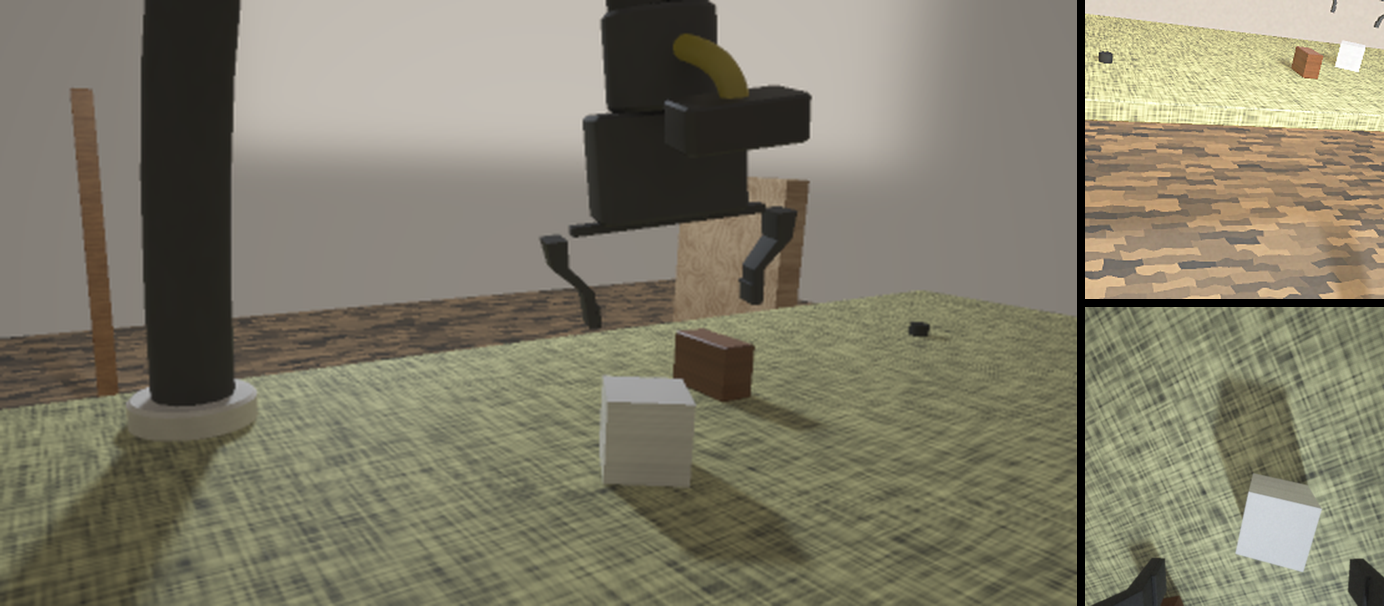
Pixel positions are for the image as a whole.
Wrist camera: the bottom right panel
The cube seen at column 1278, row 522 is located 5.5 centimeters from the end effector's fingertips.
